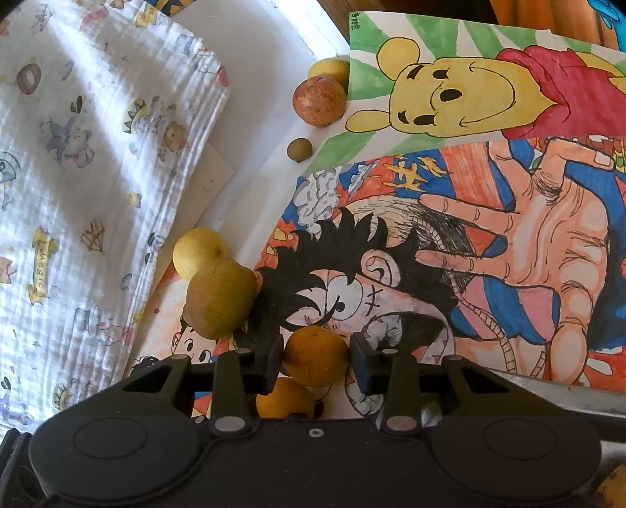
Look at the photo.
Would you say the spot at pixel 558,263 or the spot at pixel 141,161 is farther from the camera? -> the spot at pixel 141,161
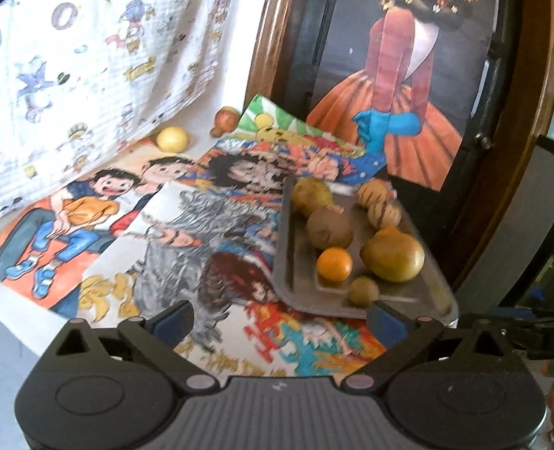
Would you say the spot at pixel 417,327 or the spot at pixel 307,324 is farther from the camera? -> the spot at pixel 307,324
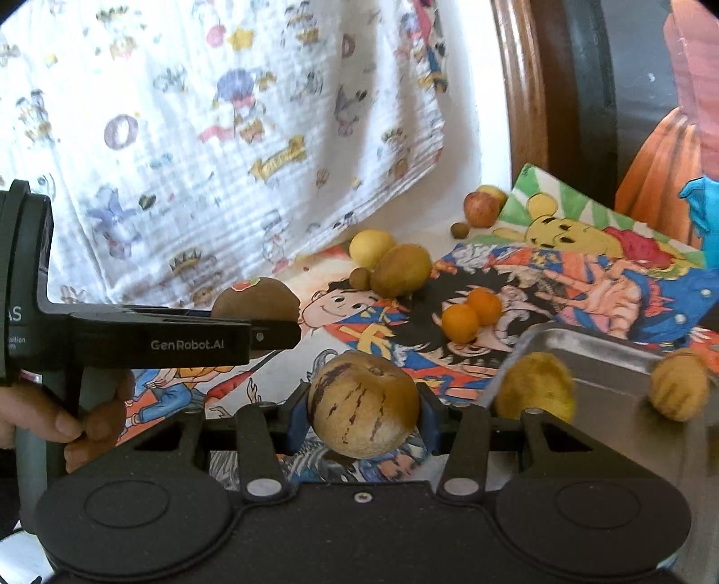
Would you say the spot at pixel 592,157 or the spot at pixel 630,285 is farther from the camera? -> the spot at pixel 592,157
